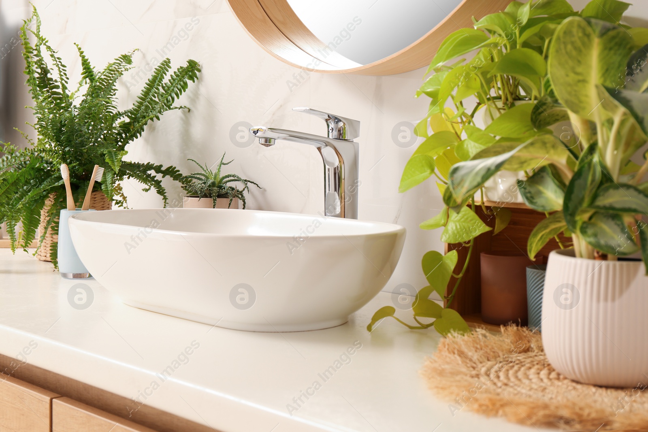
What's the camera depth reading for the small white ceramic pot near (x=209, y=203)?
1.36 metres
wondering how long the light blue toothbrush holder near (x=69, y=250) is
0.11 metres
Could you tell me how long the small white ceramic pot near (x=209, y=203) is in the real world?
0.09 metres
